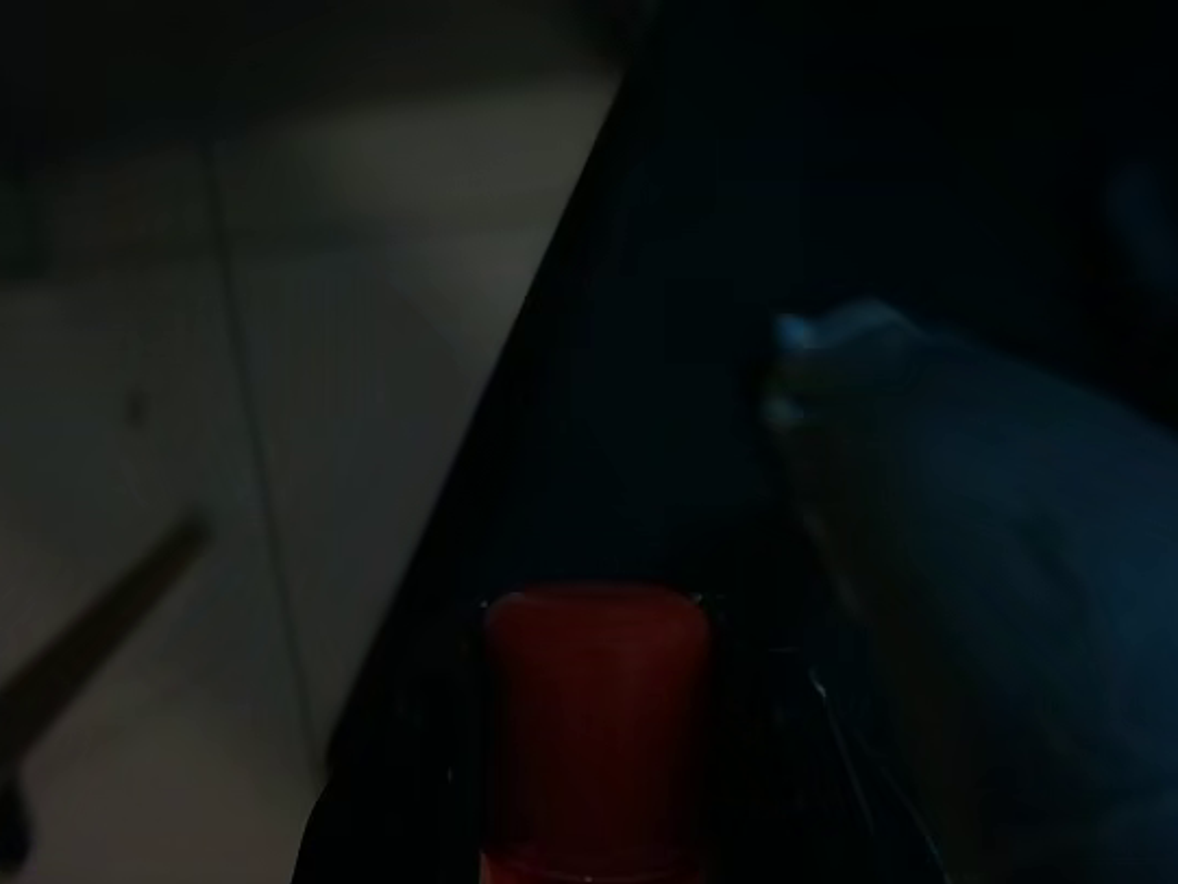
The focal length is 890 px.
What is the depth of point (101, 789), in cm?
83.9
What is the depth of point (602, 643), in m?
0.090
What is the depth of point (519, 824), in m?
0.093
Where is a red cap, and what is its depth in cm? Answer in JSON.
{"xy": [599, 663], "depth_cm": 8.9}
